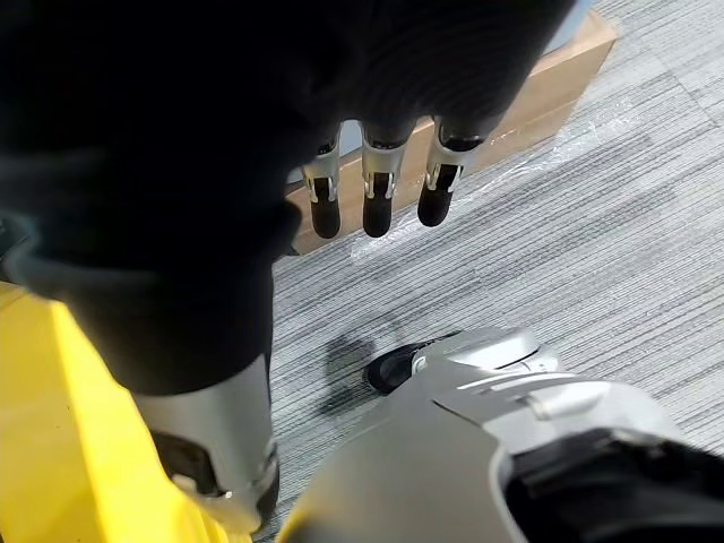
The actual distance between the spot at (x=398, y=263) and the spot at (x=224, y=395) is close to 50.1 centimetres.
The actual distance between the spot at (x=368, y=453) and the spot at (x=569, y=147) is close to 61.7 centimetres.
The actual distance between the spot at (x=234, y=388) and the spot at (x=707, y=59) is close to 88.4 centimetres.
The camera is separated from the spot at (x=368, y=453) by 14.3 centimetres.
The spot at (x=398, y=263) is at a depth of 56.0 centimetres.
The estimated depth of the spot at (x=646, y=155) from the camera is 53.6 centimetres.
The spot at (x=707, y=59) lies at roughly 54.7 centimetres from the camera.
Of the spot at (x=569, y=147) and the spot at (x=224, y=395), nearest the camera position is the spot at (x=224, y=395).
